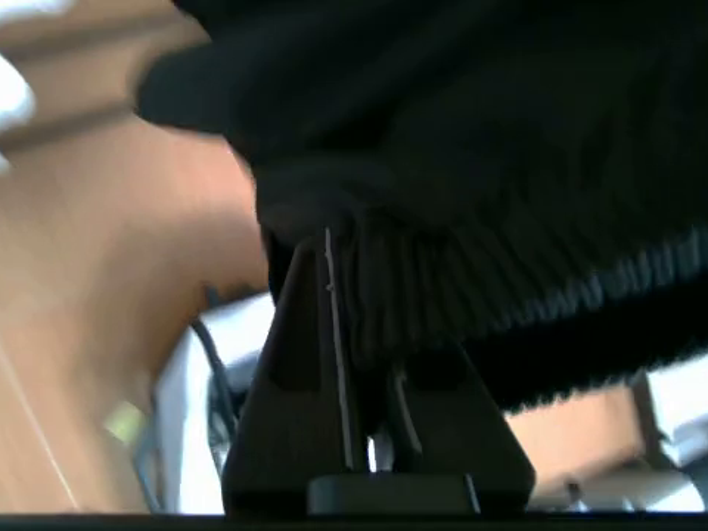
1. Tell me the distance from the viewpoint to point (61, 145). A rough figure will do.
approx. 96 cm
2. Estimate the camera's range to point (111, 232). A rough figure will do.
approx. 101 cm
3. what depth is point (596, 407) at
A rough figure will do.
approx. 168 cm
4. what depth is point (24, 68) at
A rough figure will do.
approx. 92 cm
5. Along the viewing direction, how far away is point (105, 118)? A rough figure will do.
approx. 99 cm
6. Tell which is farther away: point (211, 372) or point (123, 488).
point (123, 488)
7. How far do you reckon point (24, 68) is from point (61, 145)? A rough figure will do.
approx. 16 cm
